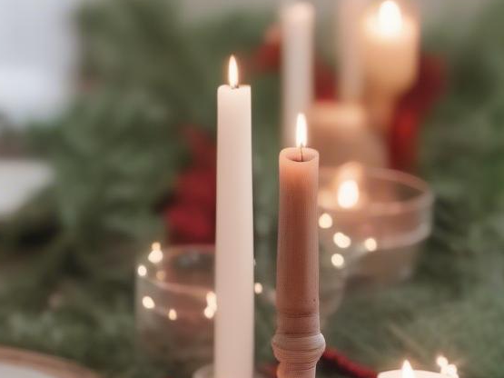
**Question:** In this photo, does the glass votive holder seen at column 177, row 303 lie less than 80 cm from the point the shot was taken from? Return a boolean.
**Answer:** False

